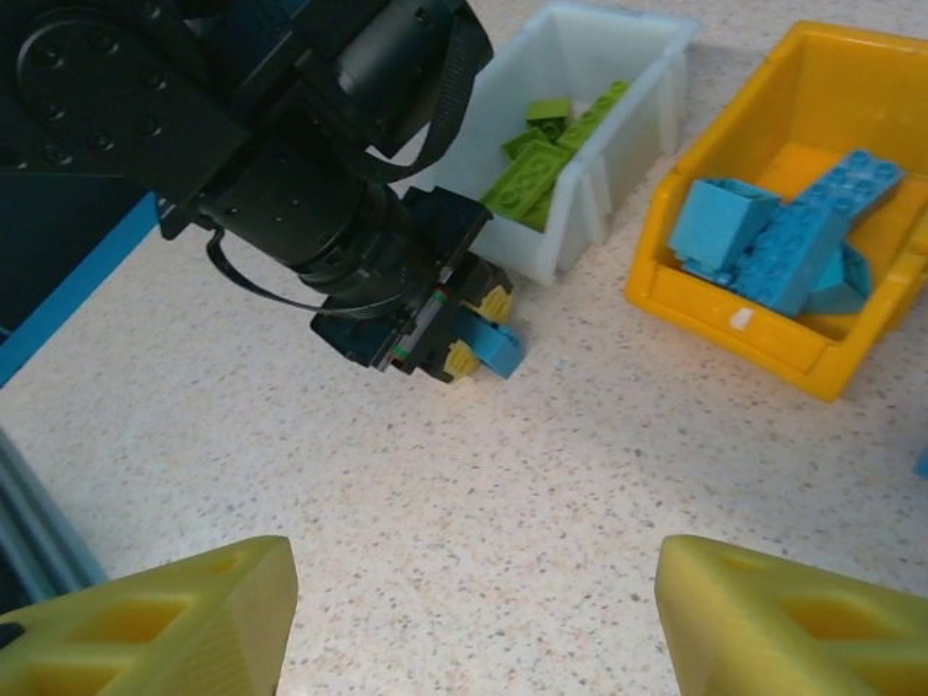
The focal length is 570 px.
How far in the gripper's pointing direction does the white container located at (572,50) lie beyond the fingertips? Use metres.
I'd say 0.401 metres.
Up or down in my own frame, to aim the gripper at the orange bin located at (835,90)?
Move the gripper up.
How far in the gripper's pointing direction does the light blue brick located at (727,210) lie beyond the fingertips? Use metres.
I'd say 0.222 metres.
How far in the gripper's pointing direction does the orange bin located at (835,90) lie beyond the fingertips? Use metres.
I'd say 0.290 metres.
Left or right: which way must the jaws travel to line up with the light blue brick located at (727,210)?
From what I can see, right.
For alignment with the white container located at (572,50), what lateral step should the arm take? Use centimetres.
7.4 centimetres to the right, approximately.
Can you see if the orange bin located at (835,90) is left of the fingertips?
No
